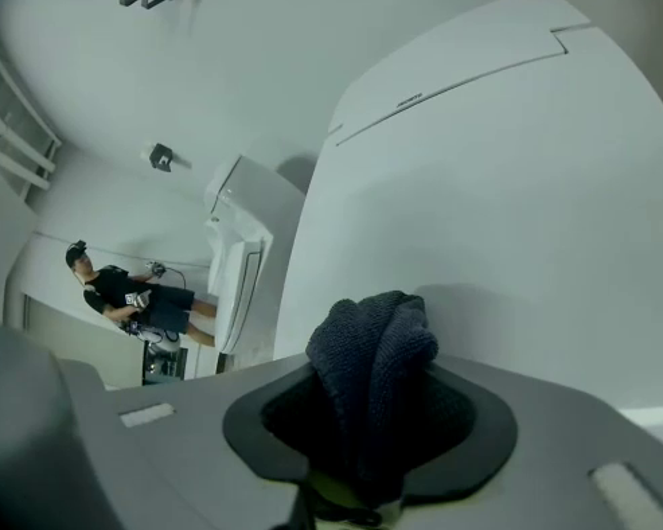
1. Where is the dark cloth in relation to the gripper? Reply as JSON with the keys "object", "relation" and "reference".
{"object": "dark cloth", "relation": "in", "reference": "gripper"}
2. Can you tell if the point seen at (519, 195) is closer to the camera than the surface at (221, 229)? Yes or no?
yes
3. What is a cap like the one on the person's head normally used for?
Covering and shading the head
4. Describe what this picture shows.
A gripper holds a bunched dark cloth near a large smooth white surface, while a person in a black shirt, dark shorts and a cap appears sideways in the background.
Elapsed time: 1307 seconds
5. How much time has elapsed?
The elapsed time is 1307 seconds.
